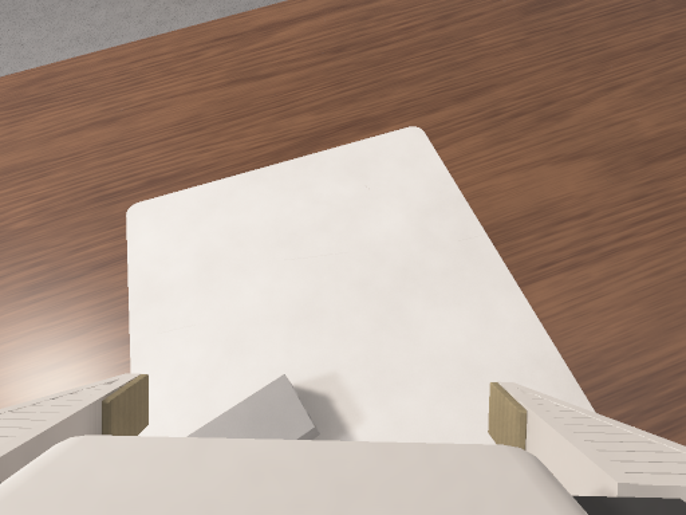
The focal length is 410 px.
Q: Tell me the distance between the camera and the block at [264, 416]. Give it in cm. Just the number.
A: 24.5
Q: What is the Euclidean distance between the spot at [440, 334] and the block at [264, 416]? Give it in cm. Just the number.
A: 13.0
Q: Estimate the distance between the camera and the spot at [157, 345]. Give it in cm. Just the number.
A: 30.3
